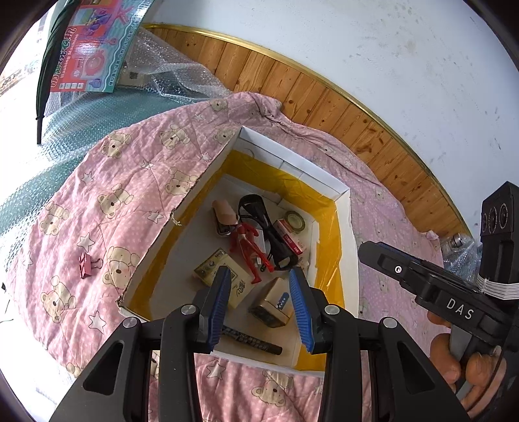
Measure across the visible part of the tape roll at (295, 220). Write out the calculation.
Actual size ≈ 4.9 cm
Opposite edges: (288, 211), (302, 230)
Apparent size = √((302 - 288)² + (230 - 211)²) = 24 px
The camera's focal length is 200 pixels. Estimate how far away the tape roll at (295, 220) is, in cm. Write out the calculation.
Depth = focal length × actual size / apparent size = 200 × 4.9 / 24 = 40.8 cm
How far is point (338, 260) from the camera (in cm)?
27.9
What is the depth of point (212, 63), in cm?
53.2
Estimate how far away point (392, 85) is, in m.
0.413
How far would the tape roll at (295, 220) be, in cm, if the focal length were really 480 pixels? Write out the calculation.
Depth = focal length × actual size / apparent size = 480 × 4.9 / 24 = 98.0 cm
